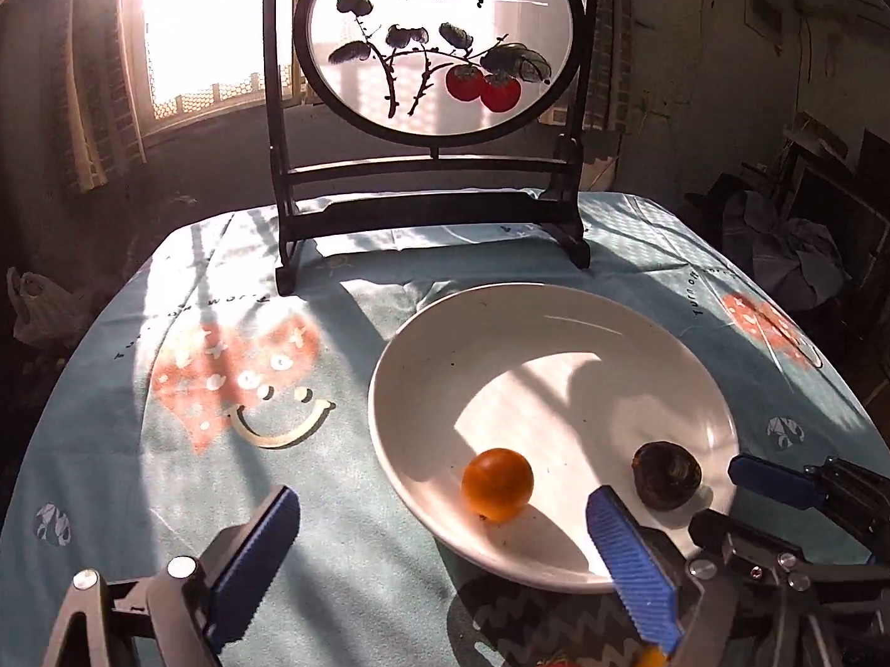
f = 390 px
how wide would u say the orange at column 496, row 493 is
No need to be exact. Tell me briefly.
Somewhere near 4 cm.
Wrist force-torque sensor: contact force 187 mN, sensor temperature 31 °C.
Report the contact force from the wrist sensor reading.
The contact force is 187 mN.
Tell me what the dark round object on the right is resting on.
The white plate
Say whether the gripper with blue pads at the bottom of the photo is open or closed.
Open
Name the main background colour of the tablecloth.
Light blue-green
